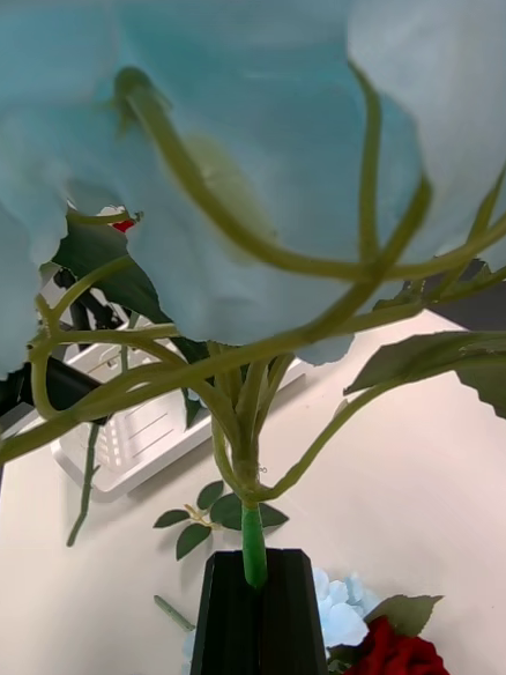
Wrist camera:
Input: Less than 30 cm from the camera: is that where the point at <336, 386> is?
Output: No.
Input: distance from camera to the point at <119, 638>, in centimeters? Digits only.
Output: 47
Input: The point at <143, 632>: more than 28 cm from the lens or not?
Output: Yes.
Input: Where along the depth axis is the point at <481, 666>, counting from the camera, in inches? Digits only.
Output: 13
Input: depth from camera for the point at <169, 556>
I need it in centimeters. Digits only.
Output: 52
